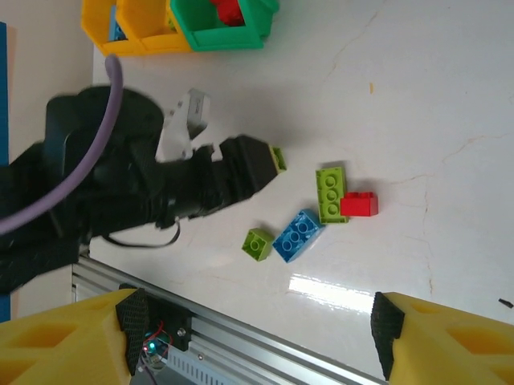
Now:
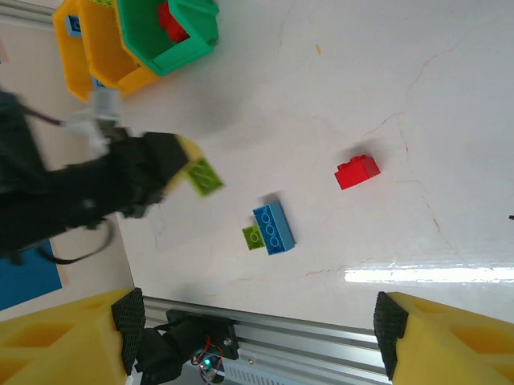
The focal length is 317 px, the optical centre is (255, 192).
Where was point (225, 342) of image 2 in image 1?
[178, 332]
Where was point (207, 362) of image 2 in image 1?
[152, 345]
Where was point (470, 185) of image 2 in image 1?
[473, 261]
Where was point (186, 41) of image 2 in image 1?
[240, 28]
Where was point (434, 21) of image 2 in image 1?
[492, 105]
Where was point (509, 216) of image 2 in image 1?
[499, 299]
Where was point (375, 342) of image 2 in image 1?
[334, 371]
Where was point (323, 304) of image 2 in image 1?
[294, 324]
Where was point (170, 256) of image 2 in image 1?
[142, 230]
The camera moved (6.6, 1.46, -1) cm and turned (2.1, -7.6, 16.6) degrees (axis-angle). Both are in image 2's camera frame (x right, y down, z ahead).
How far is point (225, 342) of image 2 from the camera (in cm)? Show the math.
In image 1: (178, 332)
Lens distortion: small
Corrected for the turn = (178, 332) rotated by (-2.1, 7.6, -16.6) degrees = (264, 354)
Disparity in x = 264 − 225 = 39 px
Pixels from centre = 264 − 255 = 9 px
Depth = (focal length × move right − pixels from centre × move ahead) / disparity = (317 × 6.6 − 9 × (-1)) / 39 = (2092.2 − (-9)) / 39 = 2101.2 / 39 = 53.9 cm
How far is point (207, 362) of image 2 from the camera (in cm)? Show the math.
In image 1: (152, 345)
Lens distortion: small
Corrected for the turn = (152, 345) rotated by (-2.1, 7.6, -16.6) degrees = (243, 373)
Disparity in x = 243 − 207 = 36 px
Pixels from centre = 243 − 255 = -12 px
Depth = (focal length × move right − pixels from centre × move ahead) / disparity = (317 × 6.6 − (-12) × (-1)) / 36 = (2092.2 − 12) / 36 = 2080.2 / 36 = 57.8 cm
